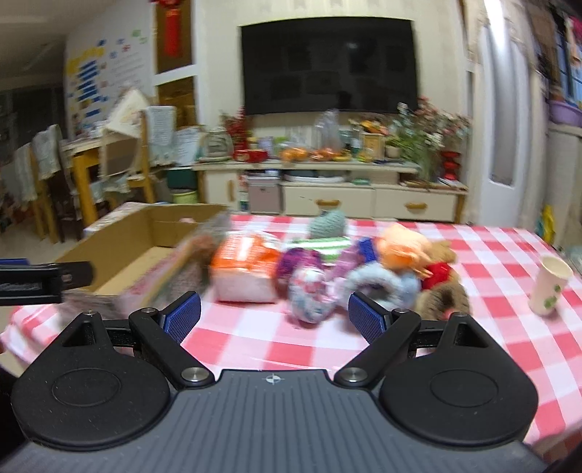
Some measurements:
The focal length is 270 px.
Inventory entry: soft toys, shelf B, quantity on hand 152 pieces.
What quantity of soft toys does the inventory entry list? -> The entry lists 152 pieces.
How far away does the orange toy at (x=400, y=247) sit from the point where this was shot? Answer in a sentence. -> The range from the camera to the orange toy at (x=400, y=247) is 0.26 metres.
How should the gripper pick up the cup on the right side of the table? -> Grip it gently and keep it upright.
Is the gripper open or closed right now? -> It is open.
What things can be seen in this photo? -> There is a cardboard box, a pile of soft toys, an orange and white package and a cup on a checked tablecloth, with a TV, cabinets, chairs and plants behind.
